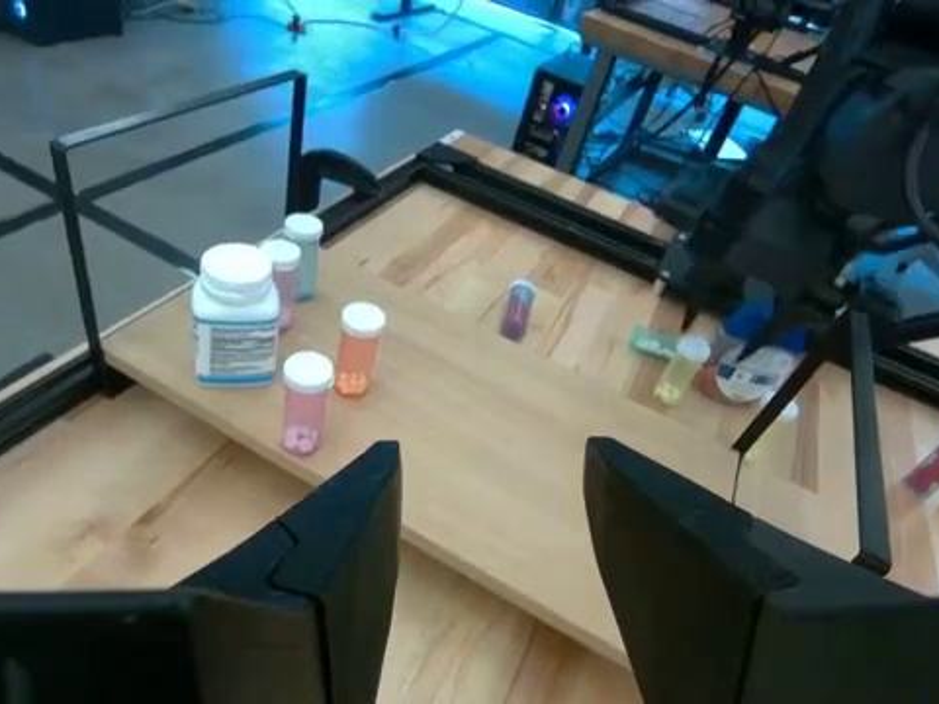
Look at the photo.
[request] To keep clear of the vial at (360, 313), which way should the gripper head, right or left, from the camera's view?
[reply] right
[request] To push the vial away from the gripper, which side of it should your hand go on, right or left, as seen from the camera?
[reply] right
